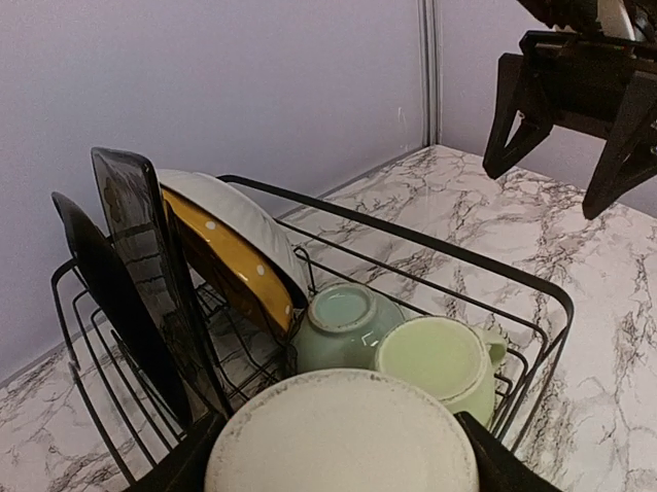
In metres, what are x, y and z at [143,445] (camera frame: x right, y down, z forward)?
(-0.168, 0.178, 0.248)

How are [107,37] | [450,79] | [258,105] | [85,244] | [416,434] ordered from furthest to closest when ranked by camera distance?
[450,79] → [258,105] → [107,37] → [85,244] → [416,434]

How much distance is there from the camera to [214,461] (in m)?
0.069

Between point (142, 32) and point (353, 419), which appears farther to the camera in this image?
point (142, 32)

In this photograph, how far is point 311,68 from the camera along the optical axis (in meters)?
0.515

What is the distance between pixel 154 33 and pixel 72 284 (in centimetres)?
34.0

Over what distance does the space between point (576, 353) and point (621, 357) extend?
5.6cm

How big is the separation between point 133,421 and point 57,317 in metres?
0.223

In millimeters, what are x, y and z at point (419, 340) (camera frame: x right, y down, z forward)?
(47, 49, 171)

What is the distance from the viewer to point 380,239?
468mm

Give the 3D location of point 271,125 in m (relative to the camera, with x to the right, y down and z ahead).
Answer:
(-0.088, -0.186, 0.510)

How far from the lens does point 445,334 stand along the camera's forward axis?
170 millimetres

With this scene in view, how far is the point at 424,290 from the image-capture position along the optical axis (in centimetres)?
37.7

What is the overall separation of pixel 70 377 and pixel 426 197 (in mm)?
575

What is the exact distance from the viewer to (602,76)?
0.134m

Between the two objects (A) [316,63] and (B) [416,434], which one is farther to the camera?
(A) [316,63]

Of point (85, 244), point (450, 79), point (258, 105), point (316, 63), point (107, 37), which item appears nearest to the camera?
point (85, 244)

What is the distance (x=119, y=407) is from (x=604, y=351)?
49.1cm

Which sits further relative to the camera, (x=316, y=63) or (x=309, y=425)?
(x=316, y=63)

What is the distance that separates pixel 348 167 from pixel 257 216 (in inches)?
16.60

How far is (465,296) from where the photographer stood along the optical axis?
351mm

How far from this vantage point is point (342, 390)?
83mm

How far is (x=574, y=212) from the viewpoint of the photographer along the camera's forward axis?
47.0 centimetres
